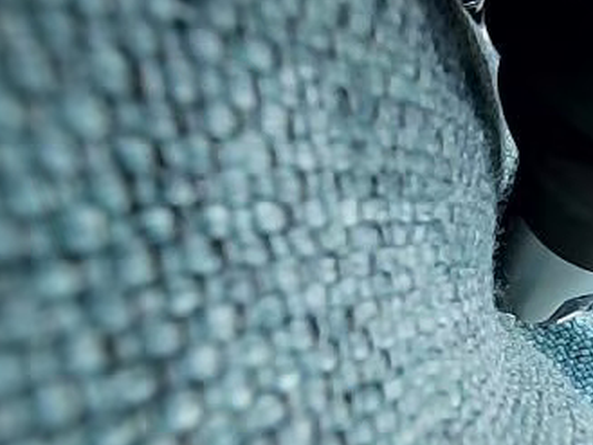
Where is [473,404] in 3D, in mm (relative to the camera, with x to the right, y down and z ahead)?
(22, 22, 66)

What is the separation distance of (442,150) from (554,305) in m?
0.042

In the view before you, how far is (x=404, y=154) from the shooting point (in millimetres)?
63

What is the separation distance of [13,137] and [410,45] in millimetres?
40

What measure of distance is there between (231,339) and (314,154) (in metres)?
0.019

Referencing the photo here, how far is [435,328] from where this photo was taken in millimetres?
65

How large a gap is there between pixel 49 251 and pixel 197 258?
11 mm

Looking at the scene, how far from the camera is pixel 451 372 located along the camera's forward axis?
0.065 m

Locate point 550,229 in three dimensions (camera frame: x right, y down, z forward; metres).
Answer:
(0.034, 0.001, 0.072)

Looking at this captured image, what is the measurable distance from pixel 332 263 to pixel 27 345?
0.086ft

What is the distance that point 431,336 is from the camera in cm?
6.5

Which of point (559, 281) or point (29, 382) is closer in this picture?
point (29, 382)

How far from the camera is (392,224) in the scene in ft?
0.201

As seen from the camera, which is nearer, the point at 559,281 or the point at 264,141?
the point at 264,141

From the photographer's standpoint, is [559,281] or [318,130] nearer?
[318,130]

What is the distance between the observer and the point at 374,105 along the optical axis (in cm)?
6.0

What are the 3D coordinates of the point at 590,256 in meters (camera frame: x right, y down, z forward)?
(0.040, 0.004, 0.071)

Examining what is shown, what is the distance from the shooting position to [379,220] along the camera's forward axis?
60mm

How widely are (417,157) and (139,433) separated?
0.131 ft

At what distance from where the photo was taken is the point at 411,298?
2.47 inches

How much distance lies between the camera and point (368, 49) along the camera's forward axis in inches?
2.35
